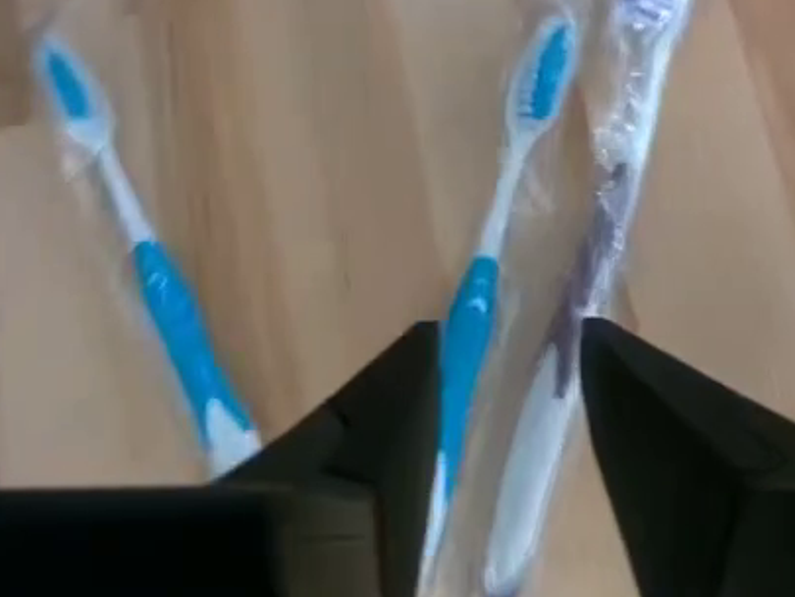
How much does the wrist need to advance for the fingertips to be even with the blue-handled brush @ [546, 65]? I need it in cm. 6.8
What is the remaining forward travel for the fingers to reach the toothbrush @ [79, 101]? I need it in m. 0.089
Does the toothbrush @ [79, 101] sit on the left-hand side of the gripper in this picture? yes
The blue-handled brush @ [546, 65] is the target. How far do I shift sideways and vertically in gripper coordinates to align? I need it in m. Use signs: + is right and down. [0.010, -0.041]
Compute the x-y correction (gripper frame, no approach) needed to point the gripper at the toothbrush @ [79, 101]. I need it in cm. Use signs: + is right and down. [-12.0, -3.0]
